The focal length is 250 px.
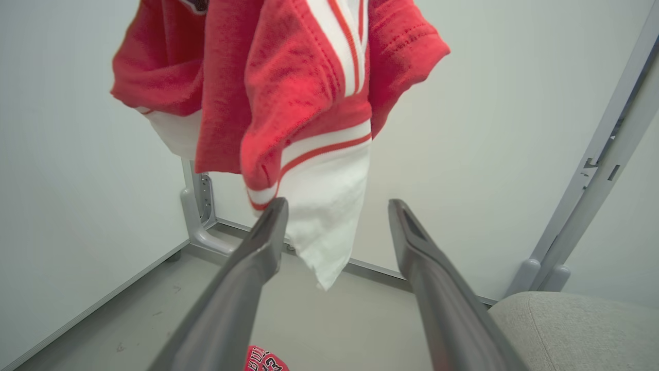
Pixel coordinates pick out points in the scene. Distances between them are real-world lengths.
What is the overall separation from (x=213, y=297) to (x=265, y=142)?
0.174ft

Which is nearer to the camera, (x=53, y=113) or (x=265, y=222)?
(x=265, y=222)

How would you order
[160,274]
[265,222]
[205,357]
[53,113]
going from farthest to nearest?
[160,274]
[53,113]
[265,222]
[205,357]

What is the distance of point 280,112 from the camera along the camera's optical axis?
0.094 m

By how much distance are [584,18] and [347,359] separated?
0.835 m

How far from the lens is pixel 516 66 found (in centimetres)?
48.3

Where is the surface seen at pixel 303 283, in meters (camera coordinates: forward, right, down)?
(0.777, -0.079, 0.304)

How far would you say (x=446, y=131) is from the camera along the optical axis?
56.9 centimetres

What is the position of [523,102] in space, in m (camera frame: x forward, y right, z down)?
(0.502, 0.397, -0.169)

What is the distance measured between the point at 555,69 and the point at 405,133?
0.303m

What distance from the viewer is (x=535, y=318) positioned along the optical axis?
33.7cm

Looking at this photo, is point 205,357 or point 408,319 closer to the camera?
point 205,357

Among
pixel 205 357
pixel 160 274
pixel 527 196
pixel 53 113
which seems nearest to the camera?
pixel 205 357

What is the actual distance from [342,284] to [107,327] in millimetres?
614

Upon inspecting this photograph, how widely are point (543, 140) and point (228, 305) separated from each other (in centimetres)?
66.7

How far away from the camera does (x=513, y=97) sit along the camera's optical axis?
0.504m

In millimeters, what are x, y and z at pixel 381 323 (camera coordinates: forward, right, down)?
(672, 140, 372)

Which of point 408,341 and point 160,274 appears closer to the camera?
point 408,341

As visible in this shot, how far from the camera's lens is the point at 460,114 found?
54.6 cm

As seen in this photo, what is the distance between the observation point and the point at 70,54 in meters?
0.406

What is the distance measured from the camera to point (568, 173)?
0.522 m

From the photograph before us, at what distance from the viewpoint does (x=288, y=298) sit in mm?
718

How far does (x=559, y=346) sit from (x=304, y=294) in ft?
1.900
